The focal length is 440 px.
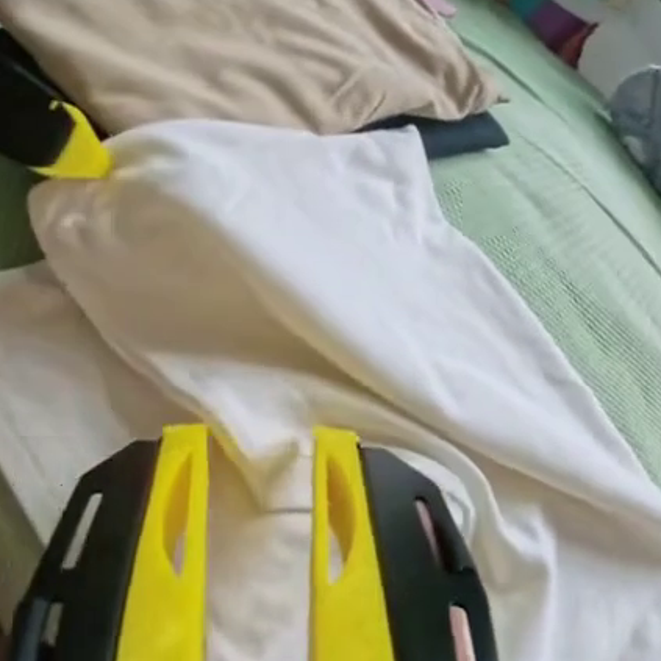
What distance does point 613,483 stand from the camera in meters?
0.270

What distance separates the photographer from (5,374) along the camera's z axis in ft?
0.624

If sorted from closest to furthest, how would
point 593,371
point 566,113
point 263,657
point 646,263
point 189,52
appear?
point 263,657, point 189,52, point 593,371, point 646,263, point 566,113

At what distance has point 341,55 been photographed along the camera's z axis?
1.019 feet

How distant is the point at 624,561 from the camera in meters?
0.266

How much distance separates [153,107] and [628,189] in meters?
0.903

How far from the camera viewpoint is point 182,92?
23.4 cm

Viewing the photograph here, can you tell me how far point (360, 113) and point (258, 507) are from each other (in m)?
0.268

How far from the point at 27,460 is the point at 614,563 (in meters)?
0.393

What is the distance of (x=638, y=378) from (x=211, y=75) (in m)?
0.453

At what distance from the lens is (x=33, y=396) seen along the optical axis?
7.50 inches

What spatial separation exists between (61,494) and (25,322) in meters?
0.099

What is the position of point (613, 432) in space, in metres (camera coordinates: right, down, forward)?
(0.238, 0.069, 0.321)

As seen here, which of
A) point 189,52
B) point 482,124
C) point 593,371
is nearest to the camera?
point 189,52

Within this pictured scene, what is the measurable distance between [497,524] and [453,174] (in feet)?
1.069

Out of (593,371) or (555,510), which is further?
(593,371)

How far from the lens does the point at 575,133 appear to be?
0.786m

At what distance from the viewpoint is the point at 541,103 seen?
781mm

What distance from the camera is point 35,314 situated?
0.208 metres

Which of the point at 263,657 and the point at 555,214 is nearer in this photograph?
the point at 263,657

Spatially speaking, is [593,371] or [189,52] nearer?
[189,52]

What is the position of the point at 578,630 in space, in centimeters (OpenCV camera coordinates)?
(17.3, 18.1, 21.8)

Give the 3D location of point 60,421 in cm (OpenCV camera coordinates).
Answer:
(-13.4, 3.9, 18.8)
